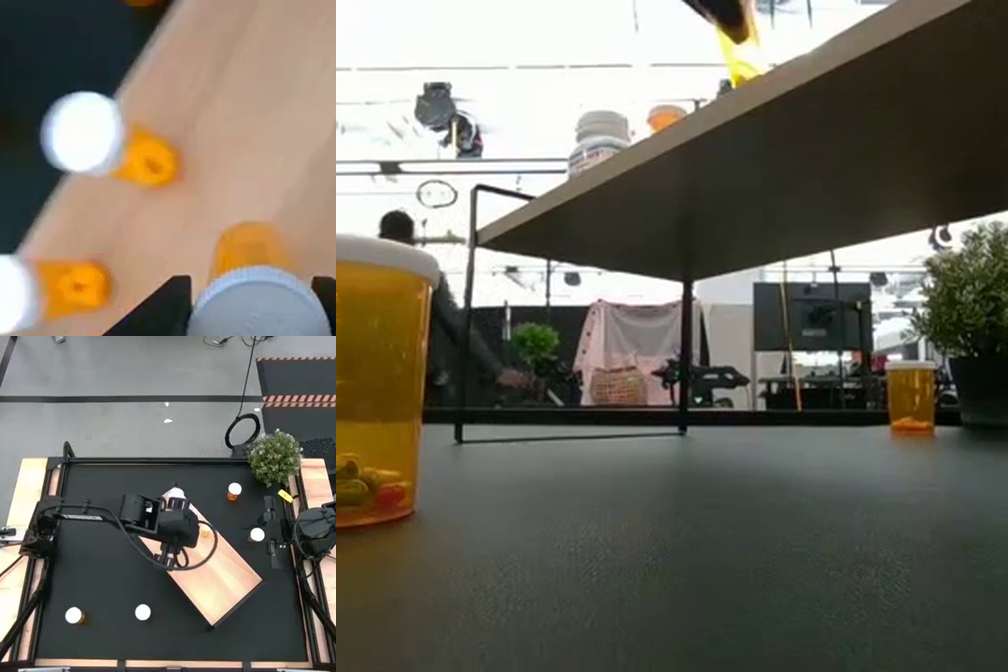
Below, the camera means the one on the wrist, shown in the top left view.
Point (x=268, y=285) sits 82 mm from the camera.
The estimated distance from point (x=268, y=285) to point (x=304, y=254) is 112 mm.
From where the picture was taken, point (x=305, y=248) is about 188 mm away.
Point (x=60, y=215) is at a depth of 232 mm.
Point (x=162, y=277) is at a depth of 208 mm.
